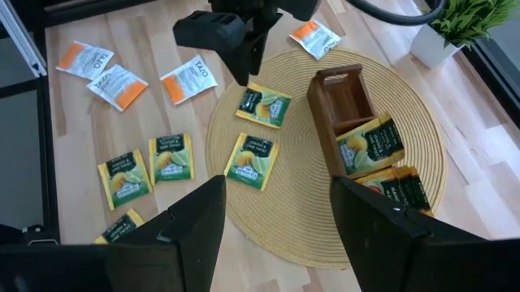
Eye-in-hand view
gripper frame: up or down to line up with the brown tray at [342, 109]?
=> In the gripper's own frame, pointing straight at the brown tray at [342, 109] requires the gripper to move down.
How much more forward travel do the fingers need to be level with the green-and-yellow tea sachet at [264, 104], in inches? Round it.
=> 13 inches or so.
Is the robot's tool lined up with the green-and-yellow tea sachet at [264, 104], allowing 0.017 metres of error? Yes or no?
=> no
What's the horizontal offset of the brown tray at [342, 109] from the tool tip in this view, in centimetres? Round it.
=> Maybe 12 centimetres right.
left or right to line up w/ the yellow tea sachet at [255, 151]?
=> Left!
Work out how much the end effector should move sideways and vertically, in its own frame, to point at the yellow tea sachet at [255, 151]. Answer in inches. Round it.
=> It's 1 inch left and 4 inches down in the gripper's frame.
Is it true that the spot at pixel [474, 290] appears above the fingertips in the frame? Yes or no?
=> No.
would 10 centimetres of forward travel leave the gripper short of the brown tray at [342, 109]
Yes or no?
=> yes
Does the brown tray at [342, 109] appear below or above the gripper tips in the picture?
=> In the picture, the brown tray at [342, 109] is above the gripper tips.
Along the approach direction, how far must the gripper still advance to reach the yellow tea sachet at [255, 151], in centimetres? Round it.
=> Approximately 28 centimetres.
